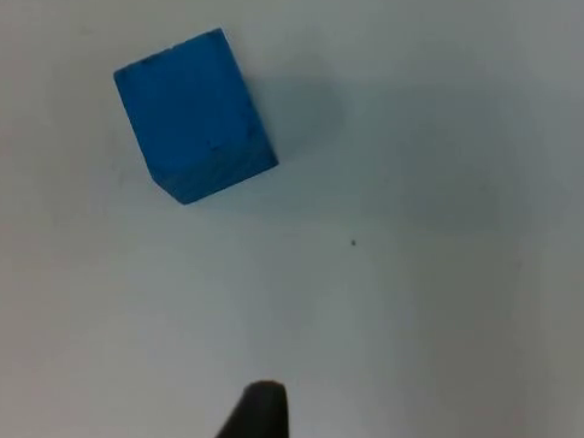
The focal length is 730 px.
**what is distance between pixel (13, 420) and the block at (194, 116)**
I'd say 158mm.

**Which one is more distant from the lens: the block at (194, 116) or pixel (255, 60)?**
Pixel (255, 60) is further away.

**how far away is pixel (549, 29) from pixel (198, 147)**
Somewhere around 174mm.

